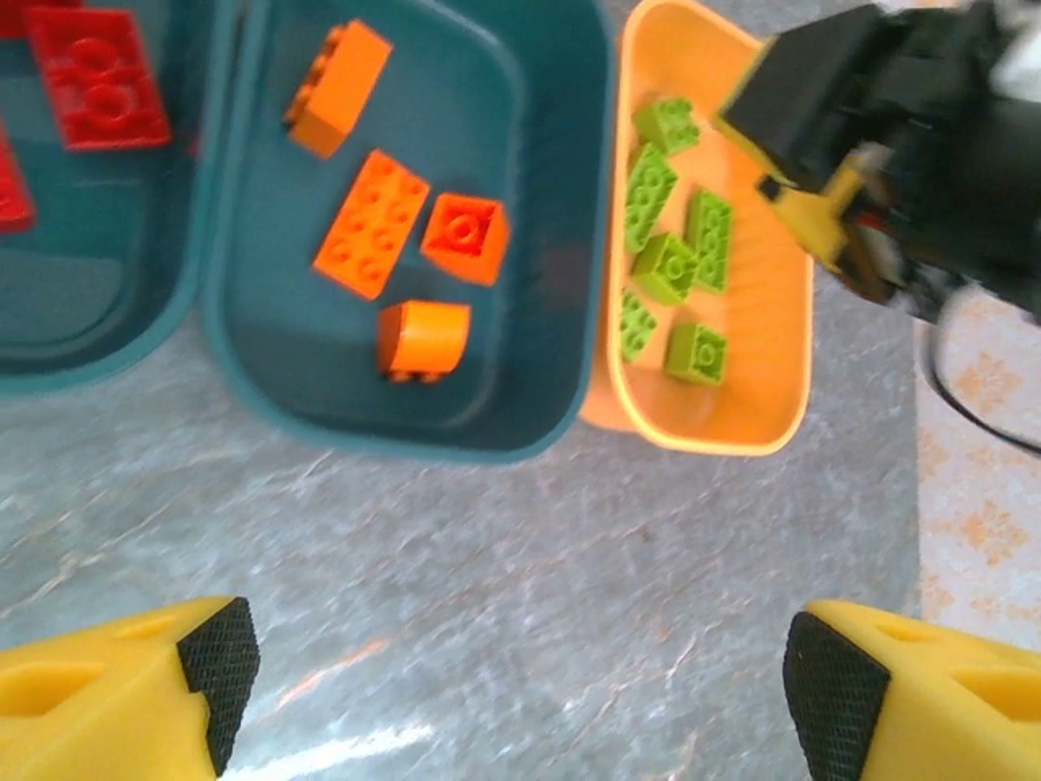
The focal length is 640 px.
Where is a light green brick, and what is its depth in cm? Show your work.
Pixel: (695, 358)
Opposite edges: (693, 382), (702, 325)
Span in the image = sqrt((702 - 693)^2 + (382 - 325)^2) = 58 px
Actual span: about 3.6 cm
Distance = focal length * actual span / span in the image = 640 * 3.6 / 58 = 39.7 cm
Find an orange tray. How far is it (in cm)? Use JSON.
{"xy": [680, 52], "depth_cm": 37.9}
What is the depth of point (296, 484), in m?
0.283
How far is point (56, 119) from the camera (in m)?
0.236
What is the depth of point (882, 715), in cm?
7.1
